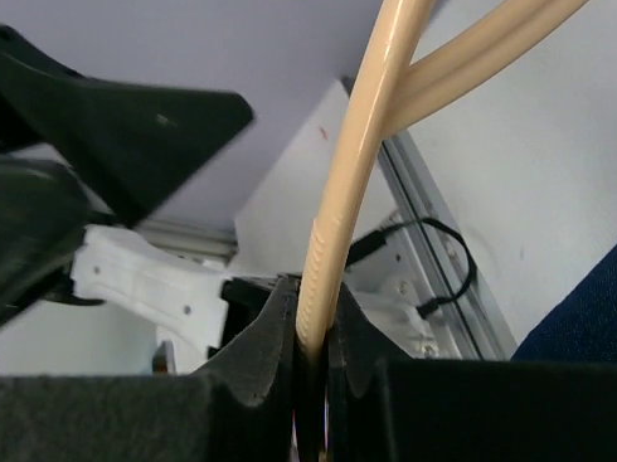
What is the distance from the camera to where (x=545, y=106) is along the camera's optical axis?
13.37 inches

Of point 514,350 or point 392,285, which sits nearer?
point 514,350

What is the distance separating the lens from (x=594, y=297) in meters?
0.285

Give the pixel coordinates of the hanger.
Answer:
[339, 198]

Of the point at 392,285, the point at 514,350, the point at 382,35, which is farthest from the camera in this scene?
the point at 392,285

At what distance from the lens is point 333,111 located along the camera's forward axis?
0.536m

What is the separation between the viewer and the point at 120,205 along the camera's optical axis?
201 millimetres

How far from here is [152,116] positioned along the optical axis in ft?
0.597

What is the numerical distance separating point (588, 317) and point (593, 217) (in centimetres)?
6.3

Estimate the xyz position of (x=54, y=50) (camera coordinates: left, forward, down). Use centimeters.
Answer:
(23.1, 44.5, -16.4)

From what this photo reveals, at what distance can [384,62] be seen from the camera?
0.080m

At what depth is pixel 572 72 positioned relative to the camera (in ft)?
1.071

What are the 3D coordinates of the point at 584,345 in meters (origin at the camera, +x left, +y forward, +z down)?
(-0.159, 0.282, 0.066)

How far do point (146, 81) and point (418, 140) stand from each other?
0.274 metres

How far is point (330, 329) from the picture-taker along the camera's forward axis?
10.2 centimetres

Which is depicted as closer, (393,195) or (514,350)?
(514,350)

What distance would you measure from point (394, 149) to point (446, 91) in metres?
0.385

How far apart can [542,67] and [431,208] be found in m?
0.135
